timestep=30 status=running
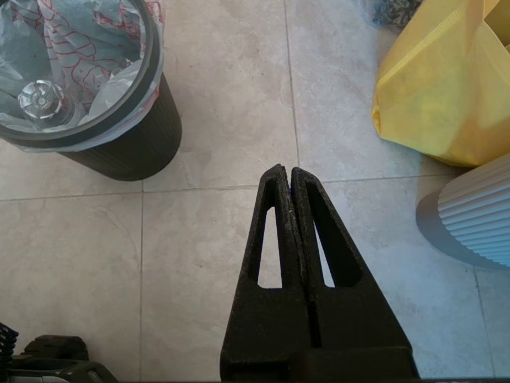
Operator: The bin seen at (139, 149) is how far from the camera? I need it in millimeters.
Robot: 548 millimeters
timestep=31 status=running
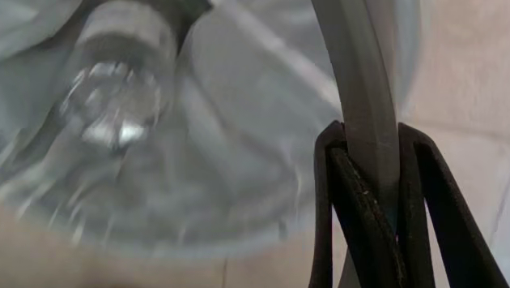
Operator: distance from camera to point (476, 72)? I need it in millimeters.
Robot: 507 millimeters
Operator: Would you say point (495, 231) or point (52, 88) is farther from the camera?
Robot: Point (495, 231)
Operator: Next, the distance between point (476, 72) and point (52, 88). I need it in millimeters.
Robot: 396 millimeters
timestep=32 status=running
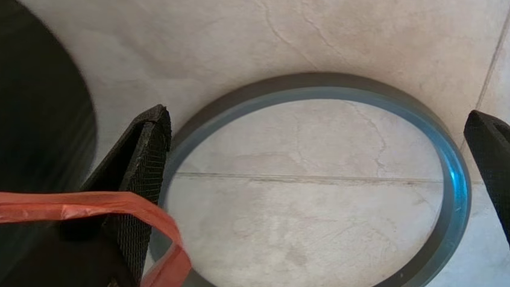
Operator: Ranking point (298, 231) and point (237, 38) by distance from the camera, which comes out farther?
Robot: Point (298, 231)
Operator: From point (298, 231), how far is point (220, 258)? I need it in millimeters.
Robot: 73 millimeters
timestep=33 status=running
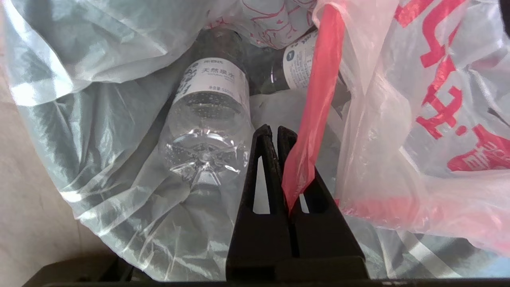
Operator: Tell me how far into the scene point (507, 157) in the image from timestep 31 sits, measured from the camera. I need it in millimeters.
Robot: 537 millimeters
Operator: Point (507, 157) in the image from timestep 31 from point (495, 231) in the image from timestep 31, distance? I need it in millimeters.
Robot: 95 millimeters
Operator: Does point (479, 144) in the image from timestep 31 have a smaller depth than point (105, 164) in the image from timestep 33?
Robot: Nope
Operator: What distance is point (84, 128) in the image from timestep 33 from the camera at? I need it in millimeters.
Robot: 131 millimeters
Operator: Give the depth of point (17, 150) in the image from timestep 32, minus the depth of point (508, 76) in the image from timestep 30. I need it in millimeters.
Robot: -188 millimeters
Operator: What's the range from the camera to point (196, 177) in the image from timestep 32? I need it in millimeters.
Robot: 296 millimeters
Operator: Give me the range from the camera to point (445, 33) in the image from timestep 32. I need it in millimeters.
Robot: 236 millimeters
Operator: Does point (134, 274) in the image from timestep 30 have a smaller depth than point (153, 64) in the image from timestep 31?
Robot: Nope
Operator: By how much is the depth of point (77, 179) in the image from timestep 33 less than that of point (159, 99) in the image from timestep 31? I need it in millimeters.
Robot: 190 millimeters
